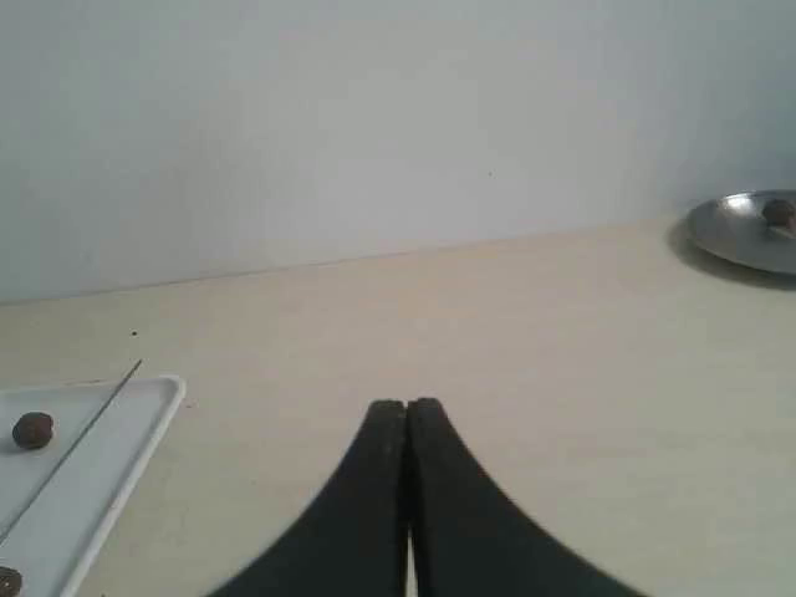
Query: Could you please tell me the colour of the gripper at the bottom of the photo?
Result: Black
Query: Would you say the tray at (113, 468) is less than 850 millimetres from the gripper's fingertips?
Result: yes
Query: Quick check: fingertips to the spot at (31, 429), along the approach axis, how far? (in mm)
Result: 284 millimetres
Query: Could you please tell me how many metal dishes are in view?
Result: There is one metal dish in view.
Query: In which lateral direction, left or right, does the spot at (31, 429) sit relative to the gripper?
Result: left
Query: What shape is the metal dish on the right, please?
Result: Round and shallow
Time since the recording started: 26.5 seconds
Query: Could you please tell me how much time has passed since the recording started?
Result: 26.5 seconds have passed since the recording started.
